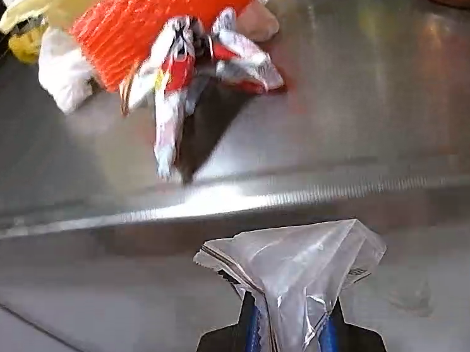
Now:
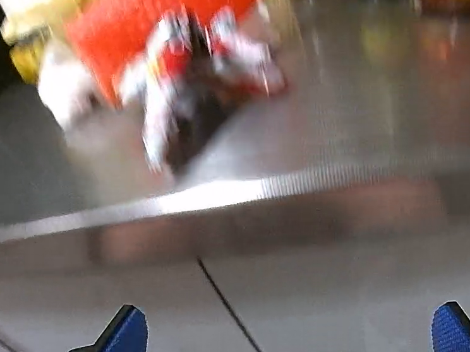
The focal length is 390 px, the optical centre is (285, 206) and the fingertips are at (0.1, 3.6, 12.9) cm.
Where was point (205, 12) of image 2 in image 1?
[207, 15]
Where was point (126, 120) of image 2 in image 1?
[132, 117]
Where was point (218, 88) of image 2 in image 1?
[219, 84]
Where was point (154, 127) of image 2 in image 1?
[164, 140]
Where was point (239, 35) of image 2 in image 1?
[241, 38]
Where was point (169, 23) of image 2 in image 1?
[172, 30]
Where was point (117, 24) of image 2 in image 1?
[119, 27]
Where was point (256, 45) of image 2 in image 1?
[257, 49]
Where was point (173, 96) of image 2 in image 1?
[179, 106]
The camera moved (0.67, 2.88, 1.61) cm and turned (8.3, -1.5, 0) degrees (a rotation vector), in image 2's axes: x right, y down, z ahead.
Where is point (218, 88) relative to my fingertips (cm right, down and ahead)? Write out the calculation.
Match in image 1: (219, 84)
Lens distortion: small
Without the rotation = (219, 84) rotated by (-8.3, 1.5, 0) degrees = (232, 144)
Disparity in y = 144 - 88 = 56 px
Pixels from centre = 144 - 206 = -62 px
Depth = (focal length × move down - pixels from centre × move ahead) / disparity = (390 × 2.88 - (-62) × 1.61) / 56 = (1123.2 - (-99.82)) / 56 = 1223.02 / 56 = 21.8 cm
Right of the camera ≈ -3.9 cm
Down from the camera ≈ -6.9 cm
From the fingertips = (right, down, depth) - fingertips = (-3.9, -6.9, 21.8) - (0.1, 3.6, 12.9) = (-4.0, -10.5, 8.9) cm
Would closing now pinch that exact spot? no
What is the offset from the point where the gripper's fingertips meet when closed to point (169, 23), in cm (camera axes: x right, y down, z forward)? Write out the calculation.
Match in image 1: (172, 30)
Lens distortion: significant, but it mostly cancels in the depth
Without the rotation = (172, 30) rotated by (-8.3, 1.5, 0) degrees = (189, 95)
Disparity in y = 95 - 23 = 72 px
Pixels from centre = 95 - 206 = -111 px
Depth = (focal length × move down - pixels from centre × move ahead) / disparity = (390 × 2.88 - (-111) × 1.61) / 72 = (1123.2 - (-178.71)) / 72 = 1301.91 / 72 = 18.1 cm
Right of the camera ≈ -6.0 cm
Down from the camera ≈ -9.6 cm
From the fingertips = (right, down, depth) - fingertips = (-6.0, -9.6, 18.1) - (0.1, 3.6, 12.9) = (-6.1, -13.2, 5.2) cm
Would closing now pinch that exact spot? no
